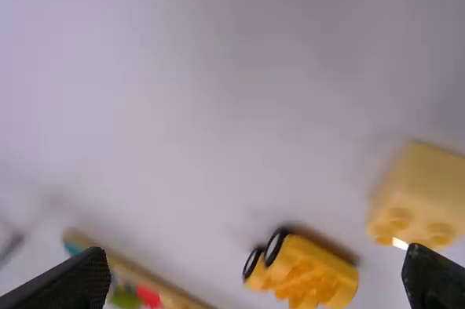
If I tell a helper to swap the yellow block at (433, 197) with the yellow car, in which direction would they carry the yellow block at (433, 197) across the image, right or left? Answer: left
Which piece, left or right, would the yellow car land in if the picture were sliced top to bottom at a point between the yellow car and the yellow block at (433, 197)? Answer: left
If someone said the yellow block at (433, 197) is nearer the camera than the yellow car, would they be right or wrong? Answer: right
If they were exactly equal in size, which would fill less of the frame: the yellow car or the yellow block at (433, 197)? Answer: the yellow car
